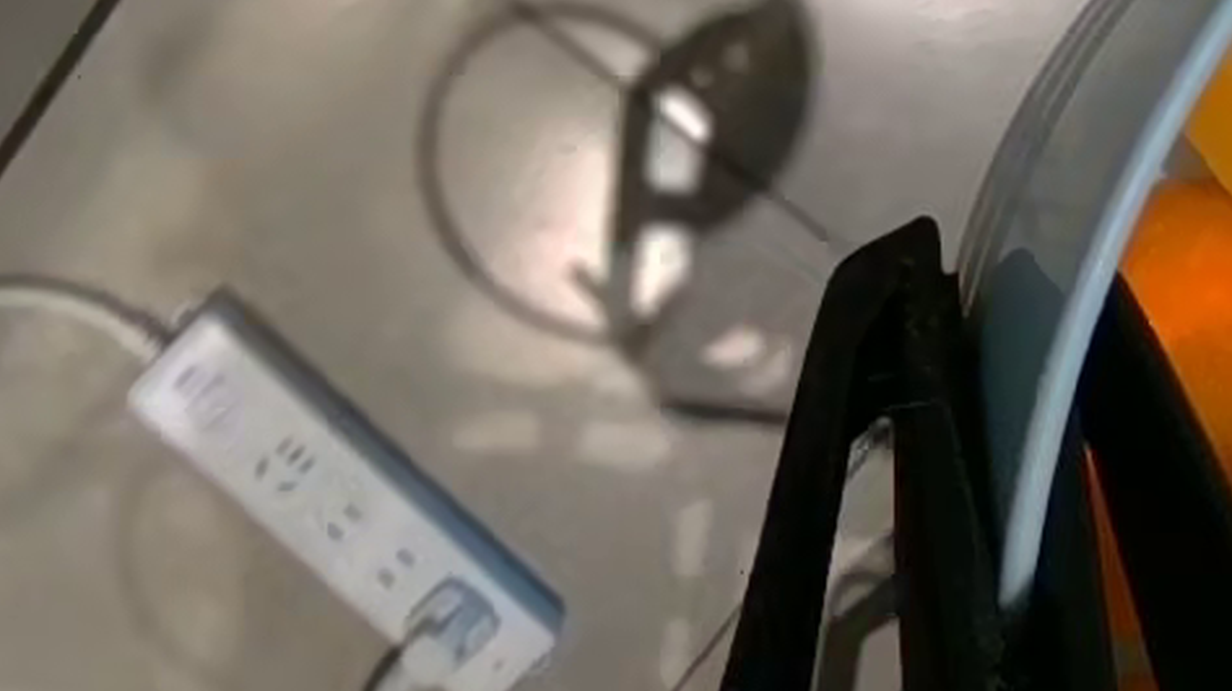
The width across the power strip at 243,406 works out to 61 millimeters.
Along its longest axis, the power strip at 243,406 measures 208 millimeters.
